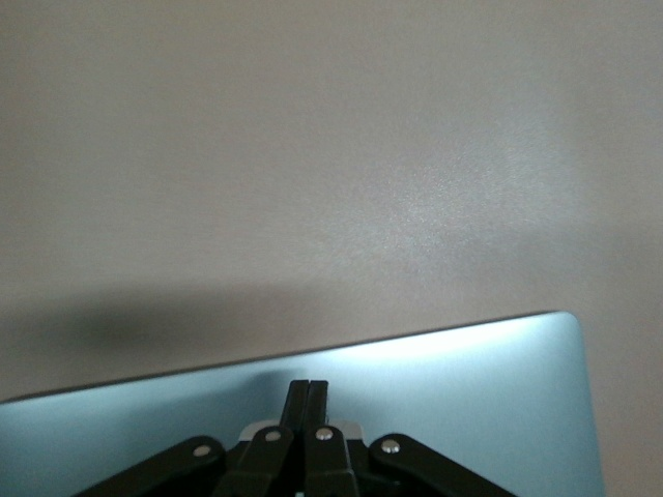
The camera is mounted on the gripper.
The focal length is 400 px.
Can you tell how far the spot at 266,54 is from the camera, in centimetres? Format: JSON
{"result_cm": 21}
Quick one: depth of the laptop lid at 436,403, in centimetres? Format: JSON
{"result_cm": 21}
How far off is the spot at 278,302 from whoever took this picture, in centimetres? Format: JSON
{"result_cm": 21}
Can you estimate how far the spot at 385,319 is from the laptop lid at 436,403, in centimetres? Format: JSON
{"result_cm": 5}
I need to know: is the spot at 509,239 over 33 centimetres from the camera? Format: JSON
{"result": false}
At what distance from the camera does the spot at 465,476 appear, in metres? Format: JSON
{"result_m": 0.10}
